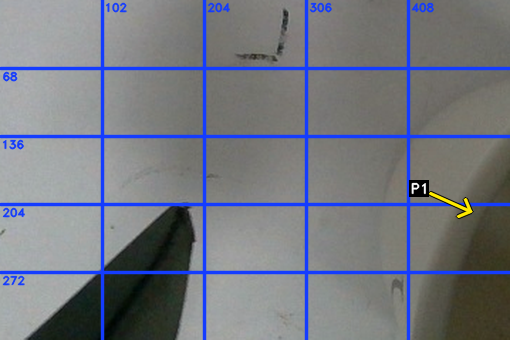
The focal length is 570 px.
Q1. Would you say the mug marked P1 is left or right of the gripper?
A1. Right.

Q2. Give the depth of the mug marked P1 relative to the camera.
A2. 85 millimetres.

